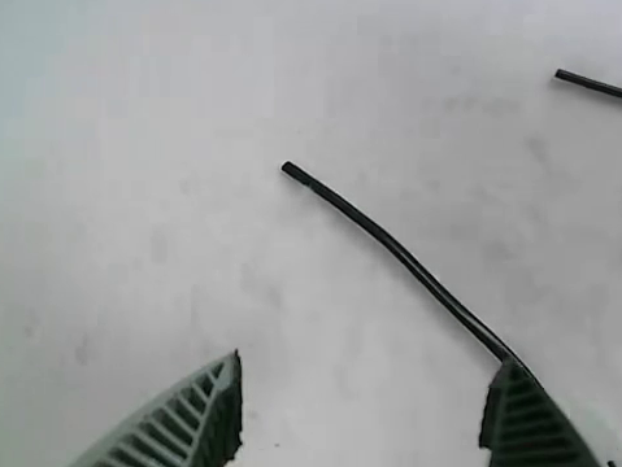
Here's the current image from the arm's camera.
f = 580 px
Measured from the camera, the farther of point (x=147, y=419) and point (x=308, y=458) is point (x=308, y=458).
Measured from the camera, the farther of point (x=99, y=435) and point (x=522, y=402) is point (x=99, y=435).
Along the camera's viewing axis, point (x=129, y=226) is 24.5 cm out.
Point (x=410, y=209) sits 22.9 cm from the camera.
